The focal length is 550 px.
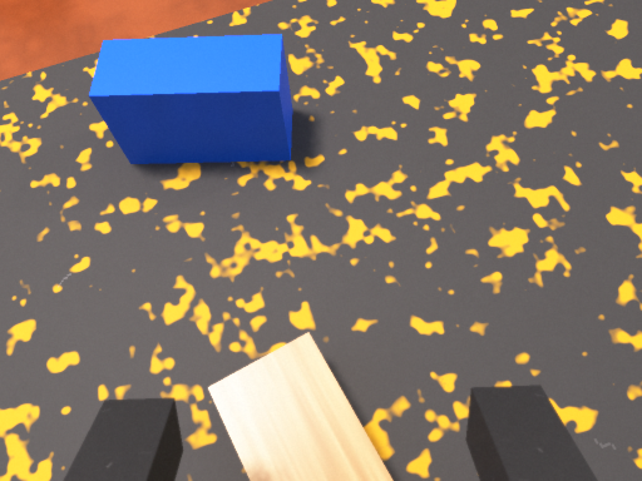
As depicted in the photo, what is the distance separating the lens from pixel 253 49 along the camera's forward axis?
0.175 meters

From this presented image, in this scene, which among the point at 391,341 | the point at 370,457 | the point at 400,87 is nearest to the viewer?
the point at 370,457

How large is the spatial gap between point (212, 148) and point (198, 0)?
0.301ft

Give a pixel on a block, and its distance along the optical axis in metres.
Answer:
(196, 98), 0.170 metres

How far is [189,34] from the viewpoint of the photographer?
232mm

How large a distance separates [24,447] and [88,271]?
0.184 feet

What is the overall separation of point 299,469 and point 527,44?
18.3cm

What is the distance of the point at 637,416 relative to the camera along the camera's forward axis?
6.06 inches

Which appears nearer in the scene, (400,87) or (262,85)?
(262,85)

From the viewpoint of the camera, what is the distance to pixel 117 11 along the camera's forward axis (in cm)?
24.3

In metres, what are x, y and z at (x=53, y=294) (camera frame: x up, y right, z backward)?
(-0.018, -0.088, -0.180)

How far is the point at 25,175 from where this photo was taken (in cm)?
20.2

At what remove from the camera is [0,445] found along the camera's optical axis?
0.159m

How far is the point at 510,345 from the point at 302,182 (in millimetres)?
88

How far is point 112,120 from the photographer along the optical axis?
18.0 centimetres

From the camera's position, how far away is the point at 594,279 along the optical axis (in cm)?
17.3

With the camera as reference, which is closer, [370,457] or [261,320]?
[370,457]

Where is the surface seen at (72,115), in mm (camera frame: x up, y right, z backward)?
(49, -97, -214)
